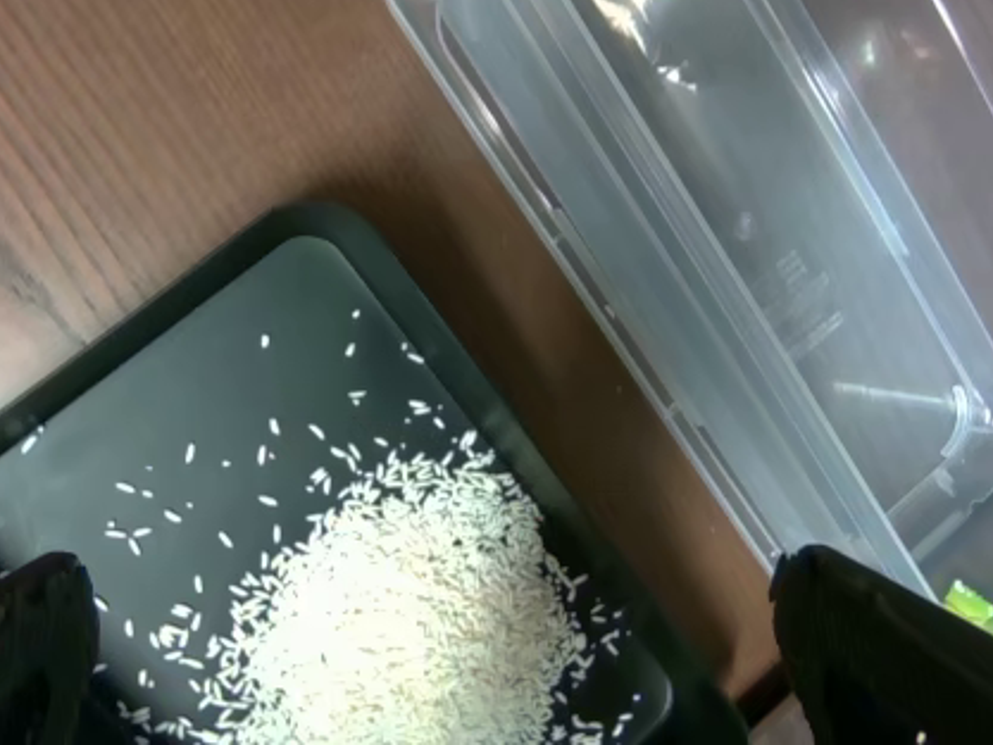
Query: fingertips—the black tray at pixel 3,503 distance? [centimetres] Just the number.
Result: 22.2
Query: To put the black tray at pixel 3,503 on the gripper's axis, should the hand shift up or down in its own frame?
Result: down
